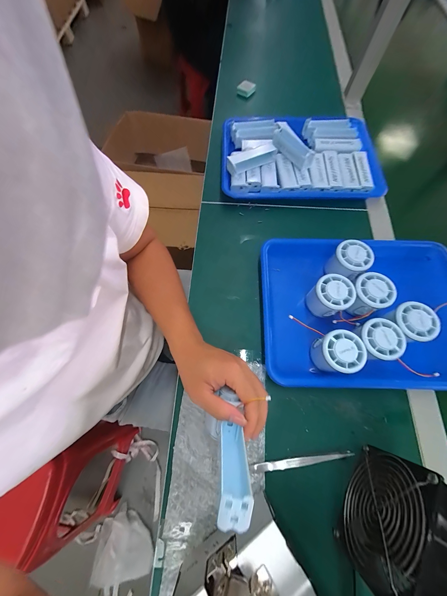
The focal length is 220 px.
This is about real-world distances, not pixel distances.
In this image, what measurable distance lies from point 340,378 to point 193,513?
0.868ft

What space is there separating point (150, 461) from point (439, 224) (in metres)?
1.395

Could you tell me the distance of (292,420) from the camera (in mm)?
325

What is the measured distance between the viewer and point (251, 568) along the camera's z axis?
20.8cm

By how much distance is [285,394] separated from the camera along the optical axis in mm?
340

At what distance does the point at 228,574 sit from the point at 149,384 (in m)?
0.328

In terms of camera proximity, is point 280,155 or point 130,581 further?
point 130,581

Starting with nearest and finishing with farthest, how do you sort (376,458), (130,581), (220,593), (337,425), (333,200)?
1. (220,593)
2. (376,458)
3. (337,425)
4. (333,200)
5. (130,581)

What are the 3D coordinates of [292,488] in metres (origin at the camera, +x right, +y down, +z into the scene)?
(0.097, 0.268, 0.313)

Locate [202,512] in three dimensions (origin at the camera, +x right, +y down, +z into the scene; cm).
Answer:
(-2.7, 27.1, 28.1)

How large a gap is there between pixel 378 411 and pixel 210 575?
282 mm

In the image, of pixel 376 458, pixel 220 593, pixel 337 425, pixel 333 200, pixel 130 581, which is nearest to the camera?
pixel 220 593

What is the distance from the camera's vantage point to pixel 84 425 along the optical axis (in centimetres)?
29.7

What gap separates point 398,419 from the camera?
326mm

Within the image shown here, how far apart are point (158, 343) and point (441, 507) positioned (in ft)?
1.385

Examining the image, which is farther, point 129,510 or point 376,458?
point 129,510

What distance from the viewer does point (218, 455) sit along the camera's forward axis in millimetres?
301

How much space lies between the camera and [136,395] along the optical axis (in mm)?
475

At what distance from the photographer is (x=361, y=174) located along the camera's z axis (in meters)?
0.477

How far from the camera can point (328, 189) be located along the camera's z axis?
1.506 ft

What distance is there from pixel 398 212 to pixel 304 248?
0.689 m

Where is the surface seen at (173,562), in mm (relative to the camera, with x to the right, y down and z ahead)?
(-60, 316, 265)

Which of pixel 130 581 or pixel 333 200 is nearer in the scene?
pixel 333 200
